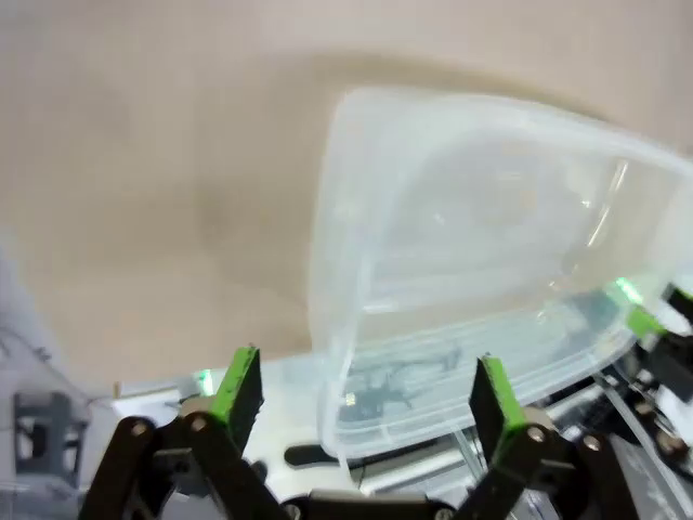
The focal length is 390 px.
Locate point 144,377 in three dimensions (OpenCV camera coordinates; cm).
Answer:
(-16.0, 8.9, 27.5)

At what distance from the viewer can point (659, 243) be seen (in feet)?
1.389

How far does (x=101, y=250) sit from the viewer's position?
0.201 meters

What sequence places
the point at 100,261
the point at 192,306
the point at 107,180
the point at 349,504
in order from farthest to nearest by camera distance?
the point at 192,306
the point at 100,261
the point at 107,180
the point at 349,504

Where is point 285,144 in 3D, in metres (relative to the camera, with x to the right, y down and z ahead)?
(-0.033, -0.065, 0.204)

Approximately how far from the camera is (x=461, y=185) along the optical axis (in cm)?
26.2

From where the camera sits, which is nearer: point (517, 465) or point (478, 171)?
point (517, 465)

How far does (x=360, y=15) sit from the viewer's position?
173 mm

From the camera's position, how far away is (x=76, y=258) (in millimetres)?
197

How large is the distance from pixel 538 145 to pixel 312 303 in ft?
0.678

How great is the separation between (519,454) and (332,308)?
0.656 ft

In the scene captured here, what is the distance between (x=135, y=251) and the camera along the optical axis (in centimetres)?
21.0

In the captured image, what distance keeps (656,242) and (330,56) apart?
511 mm

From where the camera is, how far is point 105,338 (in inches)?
9.44

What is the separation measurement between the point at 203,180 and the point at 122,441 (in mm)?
149

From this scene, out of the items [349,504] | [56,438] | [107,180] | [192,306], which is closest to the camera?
[349,504]

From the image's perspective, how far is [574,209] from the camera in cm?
32.2

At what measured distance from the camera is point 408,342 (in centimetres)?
34.7

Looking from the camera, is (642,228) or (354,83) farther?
(642,228)

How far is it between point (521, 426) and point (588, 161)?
28.4 cm

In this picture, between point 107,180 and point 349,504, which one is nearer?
point 349,504

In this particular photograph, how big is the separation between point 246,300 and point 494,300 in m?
0.234

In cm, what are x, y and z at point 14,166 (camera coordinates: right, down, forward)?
(-17.7, -5.3, 15.1)
